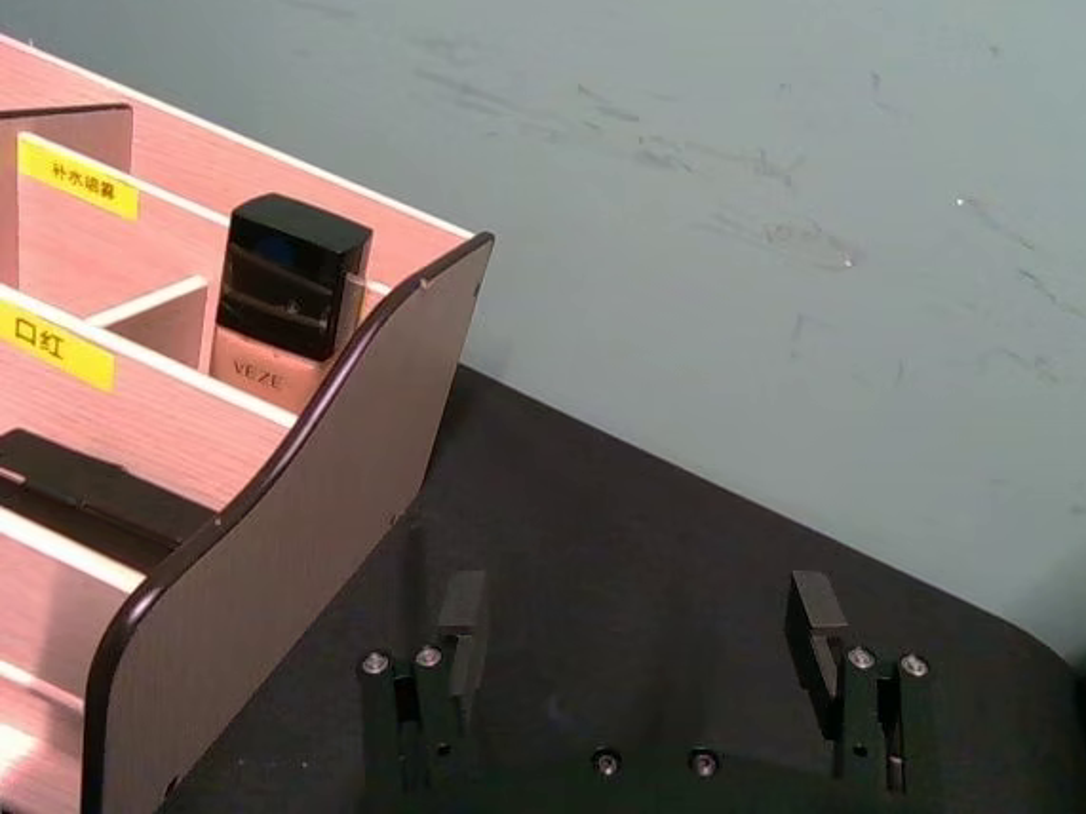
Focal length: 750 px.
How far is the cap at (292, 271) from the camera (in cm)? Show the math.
Real size ≈ 4.6 cm
Edge pixels: (270, 345), (313, 207)
Size in the image = √((313 - 270)² + (345 - 207)²) = 145 px
Depth = focal length · real size / size in the image = 750 · 4.6 / 145 = 23.8 cm
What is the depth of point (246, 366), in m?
0.241
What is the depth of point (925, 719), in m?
0.126
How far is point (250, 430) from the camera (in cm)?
21.5
